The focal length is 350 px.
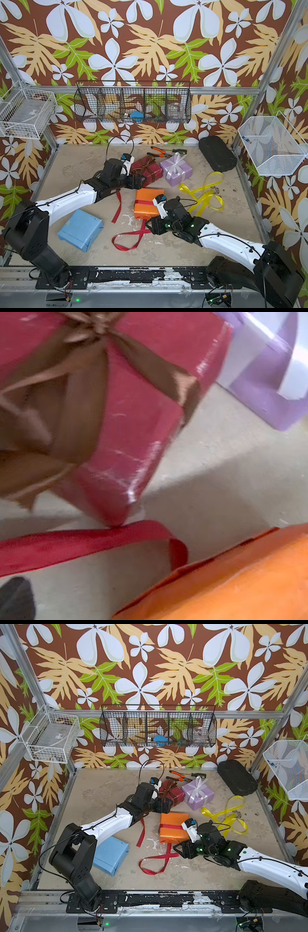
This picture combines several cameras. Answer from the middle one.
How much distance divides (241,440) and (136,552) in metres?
0.117

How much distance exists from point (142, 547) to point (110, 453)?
0.305 feet

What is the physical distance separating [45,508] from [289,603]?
0.502ft

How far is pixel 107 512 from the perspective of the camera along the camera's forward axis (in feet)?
0.712

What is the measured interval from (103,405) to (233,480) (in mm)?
139

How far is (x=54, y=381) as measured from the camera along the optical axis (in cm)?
17.9

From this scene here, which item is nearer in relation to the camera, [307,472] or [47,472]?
[47,472]

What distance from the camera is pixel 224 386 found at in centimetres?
28.9

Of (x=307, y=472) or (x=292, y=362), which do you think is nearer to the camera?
(x=292, y=362)

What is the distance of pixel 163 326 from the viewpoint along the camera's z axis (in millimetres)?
205

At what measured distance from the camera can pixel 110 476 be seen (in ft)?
0.584

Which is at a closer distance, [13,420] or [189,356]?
[13,420]

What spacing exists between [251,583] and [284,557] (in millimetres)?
24

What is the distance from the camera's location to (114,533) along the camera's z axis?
23.9 cm

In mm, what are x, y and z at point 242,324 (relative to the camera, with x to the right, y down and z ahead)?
(62, -92, 229)

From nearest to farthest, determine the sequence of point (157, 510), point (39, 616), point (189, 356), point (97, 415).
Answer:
point (97, 415) → point (189, 356) → point (39, 616) → point (157, 510)

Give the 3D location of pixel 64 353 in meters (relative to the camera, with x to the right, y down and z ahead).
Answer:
(-0.044, -0.054, 0.180)

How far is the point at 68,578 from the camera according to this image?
9.37 inches

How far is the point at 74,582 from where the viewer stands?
239mm

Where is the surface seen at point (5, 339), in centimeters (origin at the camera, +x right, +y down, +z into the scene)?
(-7.2, -6.0, 17.9)

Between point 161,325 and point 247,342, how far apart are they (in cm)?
7.1

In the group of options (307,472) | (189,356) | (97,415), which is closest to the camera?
(97,415)

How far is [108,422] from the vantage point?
0.603ft
